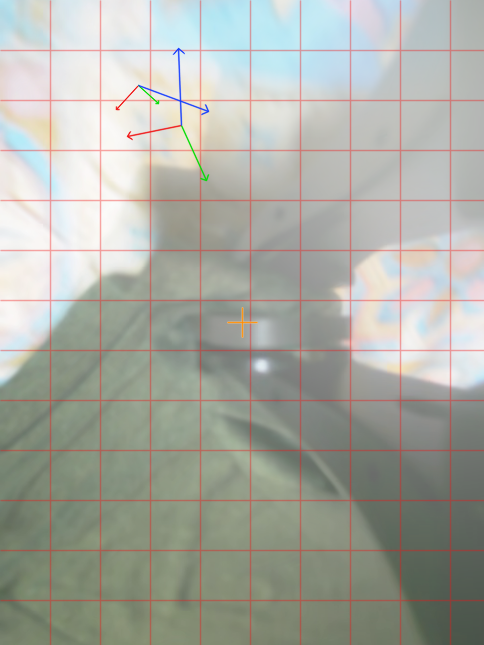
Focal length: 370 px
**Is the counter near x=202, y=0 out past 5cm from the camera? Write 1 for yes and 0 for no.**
1

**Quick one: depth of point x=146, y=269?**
10.4cm

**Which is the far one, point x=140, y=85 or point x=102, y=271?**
point x=102, y=271

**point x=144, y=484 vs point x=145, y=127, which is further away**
point x=144, y=484

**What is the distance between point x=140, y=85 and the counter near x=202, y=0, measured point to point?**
2.2cm

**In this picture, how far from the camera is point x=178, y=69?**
8.5cm

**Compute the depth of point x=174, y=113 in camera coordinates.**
9.0cm

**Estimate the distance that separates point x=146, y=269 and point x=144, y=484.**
9.4cm

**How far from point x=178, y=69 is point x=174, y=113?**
1.0cm

